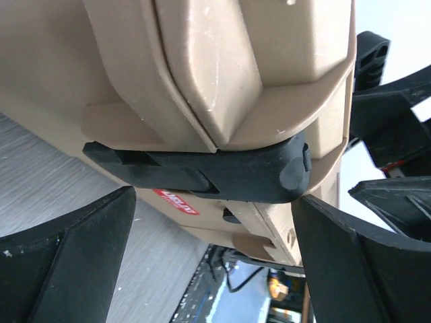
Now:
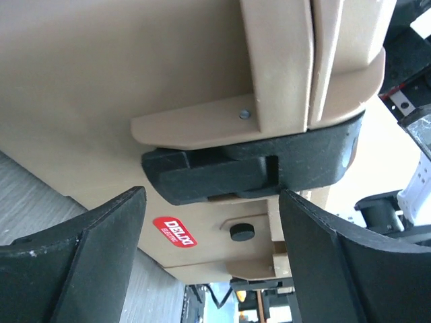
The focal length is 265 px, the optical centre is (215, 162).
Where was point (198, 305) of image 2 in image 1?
[211, 283]
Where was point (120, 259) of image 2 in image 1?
on the gripper
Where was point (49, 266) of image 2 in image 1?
on the gripper
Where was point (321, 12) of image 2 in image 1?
moved
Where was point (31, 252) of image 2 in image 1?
on the gripper
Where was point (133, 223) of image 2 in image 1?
on the gripper
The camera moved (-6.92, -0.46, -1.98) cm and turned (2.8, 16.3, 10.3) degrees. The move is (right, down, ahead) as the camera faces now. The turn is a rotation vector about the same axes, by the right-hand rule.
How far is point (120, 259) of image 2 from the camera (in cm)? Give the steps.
Same point in image 1: it moves with the camera, so can't triangulate
Depth: about 10.8 cm
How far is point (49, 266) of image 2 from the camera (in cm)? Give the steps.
Same point in image 1: it moves with the camera, so can't triangulate
Depth: about 6.2 cm
